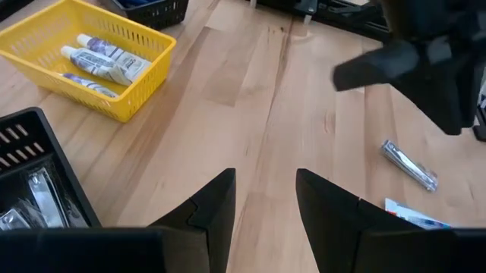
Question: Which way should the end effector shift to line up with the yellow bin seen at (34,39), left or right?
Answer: left

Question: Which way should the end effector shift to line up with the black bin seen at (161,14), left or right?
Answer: left

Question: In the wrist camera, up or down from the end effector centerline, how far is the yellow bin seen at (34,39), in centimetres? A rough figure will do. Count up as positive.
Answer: 7

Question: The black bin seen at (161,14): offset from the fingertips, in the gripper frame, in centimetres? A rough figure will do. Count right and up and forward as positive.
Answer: [-13, 10, 30]

